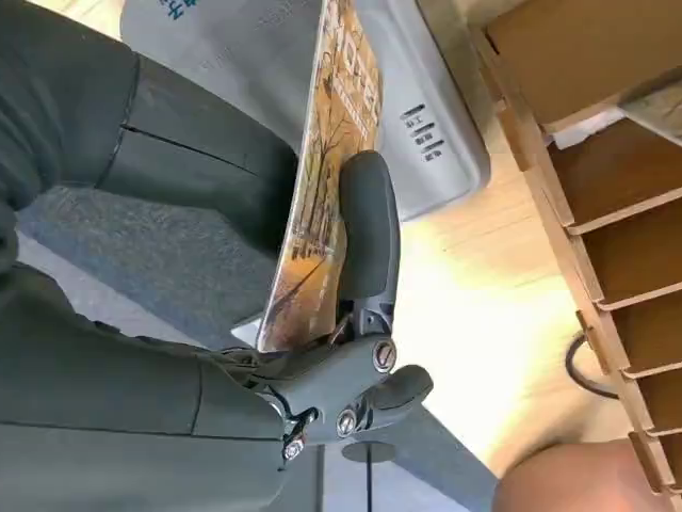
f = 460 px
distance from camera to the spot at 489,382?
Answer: 34.8 centimeters.
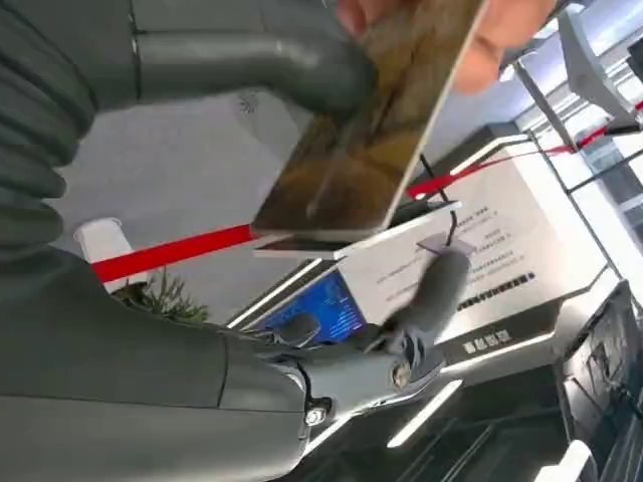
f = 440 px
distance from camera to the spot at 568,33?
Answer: 275.7 centimeters.
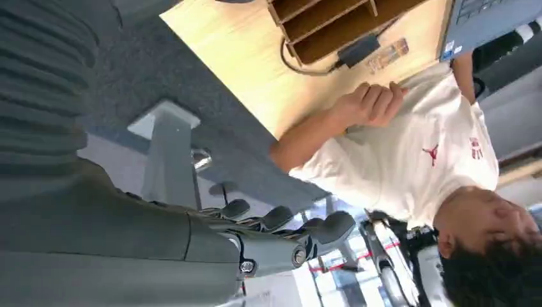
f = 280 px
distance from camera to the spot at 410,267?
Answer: 170.1 centimeters.
